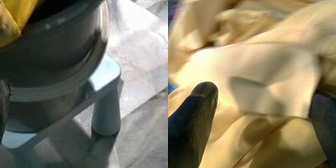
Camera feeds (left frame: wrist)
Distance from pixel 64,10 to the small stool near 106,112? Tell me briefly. Measured in 3D, the distance from the small stool near 106,112 to pixel 64,10 is 43.9 centimeters.
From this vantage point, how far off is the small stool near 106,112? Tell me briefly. The estimated depth of the small stool near 106,112 from the camera is 68.3 centimeters.
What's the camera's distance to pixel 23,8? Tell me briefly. The distance from the camera to pixel 23,8 is 24.8 centimeters.
